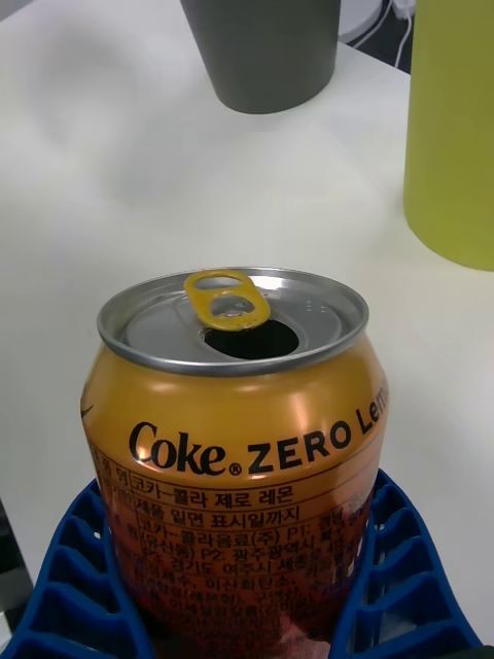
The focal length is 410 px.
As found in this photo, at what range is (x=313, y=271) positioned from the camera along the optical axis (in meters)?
0.396

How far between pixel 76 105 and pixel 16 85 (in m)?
0.154

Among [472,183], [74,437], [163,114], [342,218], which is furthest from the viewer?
[163,114]

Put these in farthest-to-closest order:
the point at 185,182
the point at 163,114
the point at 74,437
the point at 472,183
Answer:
the point at 163,114
the point at 185,182
the point at 74,437
the point at 472,183

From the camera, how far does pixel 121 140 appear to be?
0.555 meters

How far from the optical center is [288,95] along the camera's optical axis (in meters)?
0.482

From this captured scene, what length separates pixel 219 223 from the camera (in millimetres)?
448

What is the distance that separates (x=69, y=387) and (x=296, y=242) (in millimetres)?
265

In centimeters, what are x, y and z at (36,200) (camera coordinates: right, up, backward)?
(-27.0, 17.4, -52.6)

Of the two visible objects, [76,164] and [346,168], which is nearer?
[346,168]

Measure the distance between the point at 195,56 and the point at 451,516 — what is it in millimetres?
697

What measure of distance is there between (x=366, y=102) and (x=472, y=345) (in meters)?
0.328

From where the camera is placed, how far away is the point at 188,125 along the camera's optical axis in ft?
1.788

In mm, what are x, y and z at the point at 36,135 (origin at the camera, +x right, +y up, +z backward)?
(-308, 295, -598)

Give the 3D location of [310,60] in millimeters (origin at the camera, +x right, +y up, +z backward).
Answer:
(75, 301, -442)

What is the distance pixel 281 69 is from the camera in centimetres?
44.5

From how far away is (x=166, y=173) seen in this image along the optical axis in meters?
0.503

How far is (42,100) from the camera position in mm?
642

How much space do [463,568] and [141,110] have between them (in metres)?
0.645

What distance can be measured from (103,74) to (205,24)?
0.296 metres

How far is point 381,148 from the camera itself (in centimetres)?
44.9

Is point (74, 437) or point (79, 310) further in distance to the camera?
point (79, 310)
